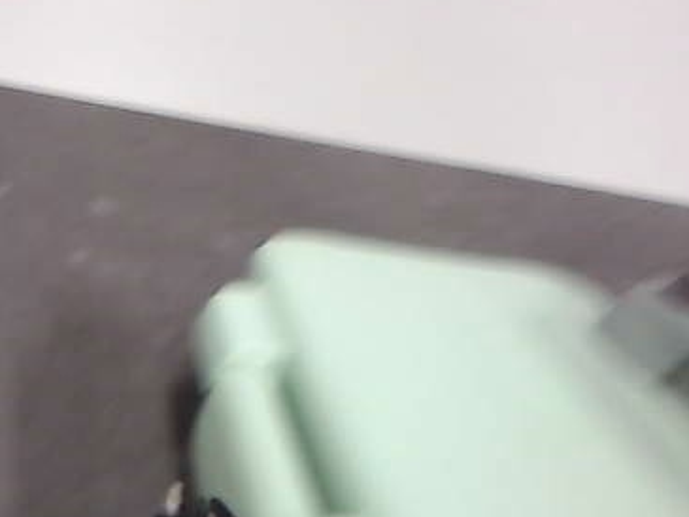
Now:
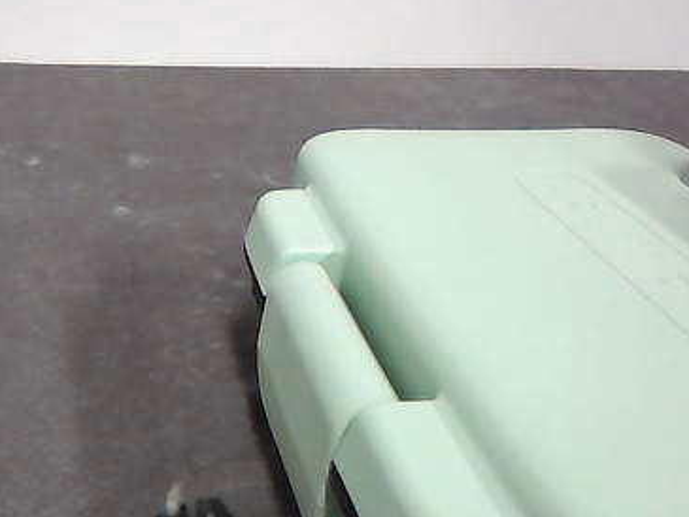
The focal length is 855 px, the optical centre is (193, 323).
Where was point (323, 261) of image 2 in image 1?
[269, 365]
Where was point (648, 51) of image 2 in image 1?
[579, 175]
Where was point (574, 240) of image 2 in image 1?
[490, 380]
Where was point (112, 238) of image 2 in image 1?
[68, 285]
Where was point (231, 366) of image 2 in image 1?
[165, 434]
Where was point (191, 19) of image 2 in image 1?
[169, 74]
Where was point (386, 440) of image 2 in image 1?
out of view
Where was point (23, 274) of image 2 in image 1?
out of view
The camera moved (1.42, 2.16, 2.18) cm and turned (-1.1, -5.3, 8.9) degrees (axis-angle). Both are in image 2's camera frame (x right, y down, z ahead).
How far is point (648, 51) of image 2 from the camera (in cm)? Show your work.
In image 1: (579, 175)
Lens distortion: small
With the camera's turn undone = (579, 175) rotated by (1.1, 5.3, -8.9) degrees = (649, 83)
Parallax in y = 83 − 51 = 32 px
Pixels from centre = 83 − 323 = -240 px
Depth = (focal length × move down − pixels from centre × move ahead) / parallax = (855 × 2.16 − (-240) × 2.18) / 32 = (1846.8 − (-523.2)) / 32 = 2370 / 32 = 74.1 cm
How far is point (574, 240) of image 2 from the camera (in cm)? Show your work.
In image 1: (490, 380)
Lens distortion: small
With the camera's turn undone = (490, 380) rotated by (1.1, 5.3, -8.9) degrees = (586, 311)
Parallax in y = 311 − 240 = 71 px
Pixels from centre = 311 − 323 = -12 px
Depth = (focal length × move down − pixels from centre × move ahead) / parallax = (855 × 2.16 − (-12) × 2.18) / 71 = (1846.8 − (-26.16)) / 71 = 1872.96 / 71 = 26.4 cm
